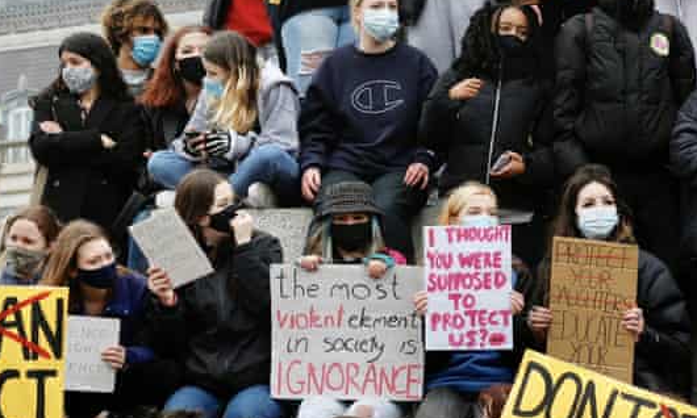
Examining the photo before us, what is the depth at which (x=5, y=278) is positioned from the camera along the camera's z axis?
1598cm

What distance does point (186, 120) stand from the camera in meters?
17.7

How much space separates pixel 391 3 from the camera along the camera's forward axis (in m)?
16.8

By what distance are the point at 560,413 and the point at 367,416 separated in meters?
1.67

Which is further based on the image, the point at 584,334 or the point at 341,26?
the point at 341,26

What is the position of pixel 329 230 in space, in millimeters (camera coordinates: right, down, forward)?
(-89, 101, 16036)

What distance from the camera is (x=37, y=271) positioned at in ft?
52.2

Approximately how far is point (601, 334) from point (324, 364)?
57.3 inches

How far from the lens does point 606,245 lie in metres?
15.1

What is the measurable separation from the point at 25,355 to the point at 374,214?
2.30 meters

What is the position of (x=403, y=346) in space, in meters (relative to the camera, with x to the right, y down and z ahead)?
(0.25, 0.63, 15.90)

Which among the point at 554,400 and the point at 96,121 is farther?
the point at 96,121

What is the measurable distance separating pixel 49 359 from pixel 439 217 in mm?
2650

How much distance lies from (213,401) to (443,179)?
167cm

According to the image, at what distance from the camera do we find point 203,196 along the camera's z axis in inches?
629

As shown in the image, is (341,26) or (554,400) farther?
(341,26)

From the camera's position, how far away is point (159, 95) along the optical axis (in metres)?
17.8

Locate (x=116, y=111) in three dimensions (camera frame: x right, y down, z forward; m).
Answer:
(-1.20, -0.51, 17.84)

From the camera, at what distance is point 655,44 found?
16304mm

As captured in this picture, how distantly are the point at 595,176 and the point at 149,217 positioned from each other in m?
2.17

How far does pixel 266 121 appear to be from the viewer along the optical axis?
17.1m
